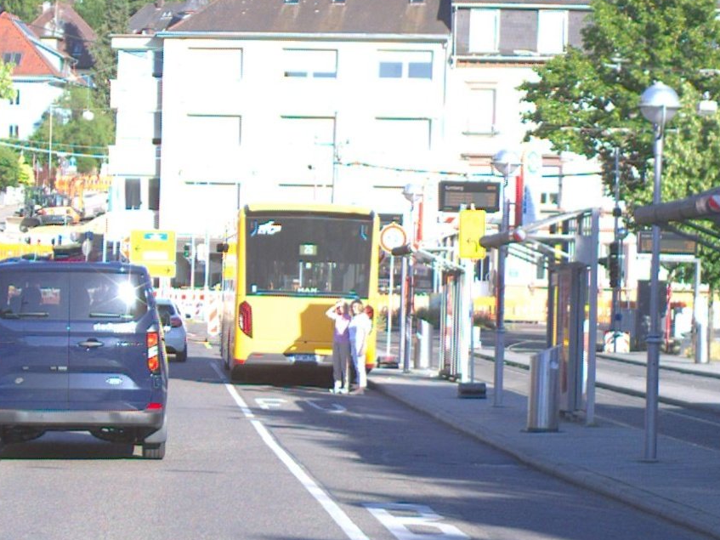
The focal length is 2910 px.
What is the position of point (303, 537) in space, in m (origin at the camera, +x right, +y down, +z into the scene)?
(-0.37, 1.77, 19.38)

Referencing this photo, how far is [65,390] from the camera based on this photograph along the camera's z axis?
2797cm

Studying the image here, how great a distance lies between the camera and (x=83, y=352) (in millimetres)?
27883

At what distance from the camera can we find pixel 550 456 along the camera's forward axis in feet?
102

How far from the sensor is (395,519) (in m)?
21.3

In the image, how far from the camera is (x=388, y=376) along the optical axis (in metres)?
49.8

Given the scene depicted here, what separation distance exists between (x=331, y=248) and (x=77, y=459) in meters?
23.1

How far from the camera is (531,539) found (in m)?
19.8

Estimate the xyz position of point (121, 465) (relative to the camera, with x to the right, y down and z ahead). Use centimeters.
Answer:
(-228, 186, 2782)

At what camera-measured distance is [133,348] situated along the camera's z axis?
1101 inches

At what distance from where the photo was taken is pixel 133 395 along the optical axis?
28.0m

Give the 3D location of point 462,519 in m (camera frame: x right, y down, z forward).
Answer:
(0.76, 1.83, 21.57)

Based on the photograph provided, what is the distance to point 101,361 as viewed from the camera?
28.0m
